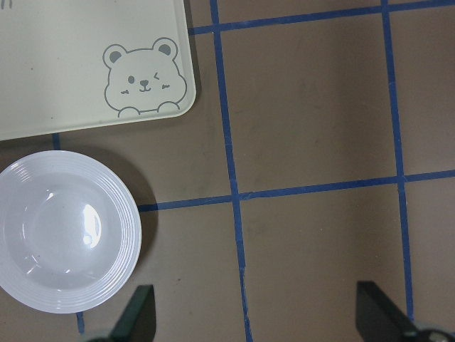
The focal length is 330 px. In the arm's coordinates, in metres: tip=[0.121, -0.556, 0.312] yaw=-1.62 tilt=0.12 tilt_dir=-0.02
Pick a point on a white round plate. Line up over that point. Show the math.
White round plate: at (70, 221)
Spot straight below the gripper: (239, 213)
Error right in the picture: about -0.243 m
Error up in the picture: about -0.005 m
Picture right, in the arm's axes = (cos(yaw), sin(yaw)) = (cos(-1.62), sin(-1.62)) = (-0.049, -0.999)
Picture up, in the arm's axes = (-sin(yaw), cos(yaw)) = (0.999, -0.049)
Move = error right * picture right + error up * picture up = -0.243 * (-0.049, -0.999) + (-0.005) * (0.999, -0.049) = (0.007, 0.243) m
Target = tip + move = (0.121, -0.556) + (0.007, 0.243) = (0.128, -0.313) m
Length of the move = sqrt(0.007^2 + 0.243^2) = 0.243 m
Lined up before moving (within 0.02 m)? 0.243 >= 0.02, so no
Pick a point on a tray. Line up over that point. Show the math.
Tray: at (86, 63)
Spot straight below the gripper: (239, 213)
Error right in the picture: about -0.208 m
Error up in the picture: about 0.216 m
Picture right, in the arm's axes = (cos(yaw), sin(yaw)) = (cos(-1.62), sin(-1.62)) = (-0.049, -0.999)
Picture up, in the arm's axes = (-sin(yaw), cos(yaw)) = (0.999, -0.049)
Move = error right * picture right + error up * picture up = -0.208 * (-0.049, -0.999) + 0.216 * (0.999, -0.049) = (0.226, 0.197) m
Target = tip + move = (0.121, -0.556) + (0.226, 0.197) = (0.347, -0.359) m
Length of the move = sqrt(0.226^2 + 0.197^2) = 0.300 m
Lined up before moving (within 0.02 m)? 0.300 >= 0.02, so no
